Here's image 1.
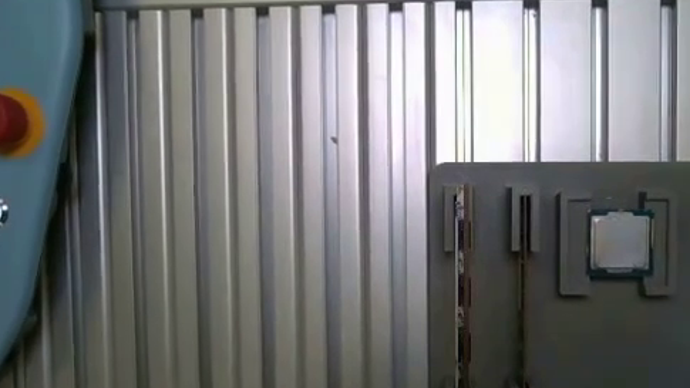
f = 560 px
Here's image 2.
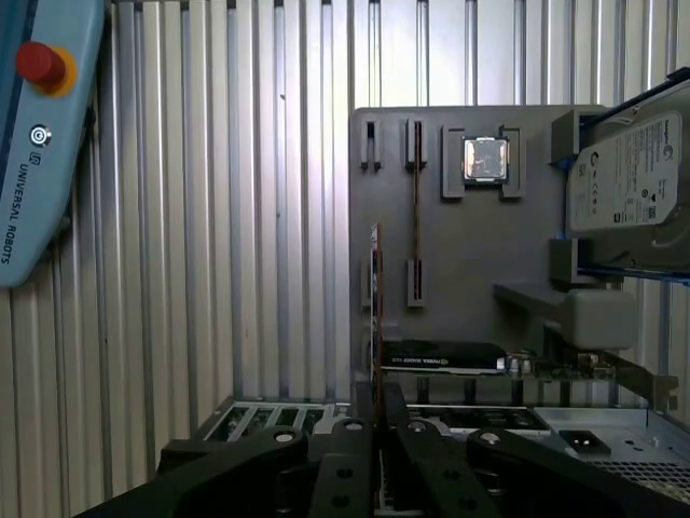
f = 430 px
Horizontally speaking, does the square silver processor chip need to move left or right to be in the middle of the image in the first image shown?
Left.
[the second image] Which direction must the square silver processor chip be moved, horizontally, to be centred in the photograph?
Left.
